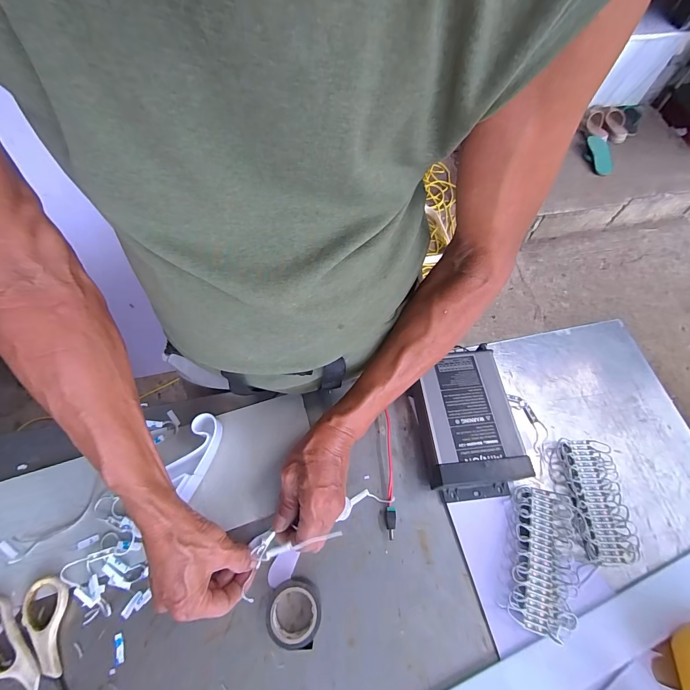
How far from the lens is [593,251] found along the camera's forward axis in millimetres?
1619

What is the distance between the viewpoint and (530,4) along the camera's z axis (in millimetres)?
152

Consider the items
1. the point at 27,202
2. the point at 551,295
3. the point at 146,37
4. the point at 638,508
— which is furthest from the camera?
the point at 551,295

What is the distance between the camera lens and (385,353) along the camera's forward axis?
0.378 meters

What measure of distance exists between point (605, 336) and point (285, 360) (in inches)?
20.04

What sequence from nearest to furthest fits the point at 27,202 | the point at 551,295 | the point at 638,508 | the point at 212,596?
the point at 27,202
the point at 212,596
the point at 638,508
the point at 551,295

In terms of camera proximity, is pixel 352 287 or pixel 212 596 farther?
pixel 212 596

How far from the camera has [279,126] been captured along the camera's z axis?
0.184 m

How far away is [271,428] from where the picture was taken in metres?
0.450

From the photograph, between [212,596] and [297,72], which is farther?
[212,596]

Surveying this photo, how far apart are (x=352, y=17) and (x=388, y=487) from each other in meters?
0.427

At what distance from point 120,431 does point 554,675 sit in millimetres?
488

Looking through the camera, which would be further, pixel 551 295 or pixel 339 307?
pixel 551 295

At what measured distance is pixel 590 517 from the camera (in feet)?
1.336

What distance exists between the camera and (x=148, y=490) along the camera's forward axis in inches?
11.83

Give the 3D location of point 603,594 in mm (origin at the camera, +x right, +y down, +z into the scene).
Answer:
(288, 279, 379)

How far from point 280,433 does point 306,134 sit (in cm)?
35.6

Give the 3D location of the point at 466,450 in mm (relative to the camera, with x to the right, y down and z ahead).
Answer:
(143, 124, 399)

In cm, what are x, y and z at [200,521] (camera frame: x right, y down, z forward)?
(-14.0, 17.0, 32.7)

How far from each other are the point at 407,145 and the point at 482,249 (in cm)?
11.9

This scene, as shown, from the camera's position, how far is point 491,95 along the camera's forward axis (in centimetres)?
18.1

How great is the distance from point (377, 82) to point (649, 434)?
559mm

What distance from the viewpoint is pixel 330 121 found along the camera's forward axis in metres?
0.184
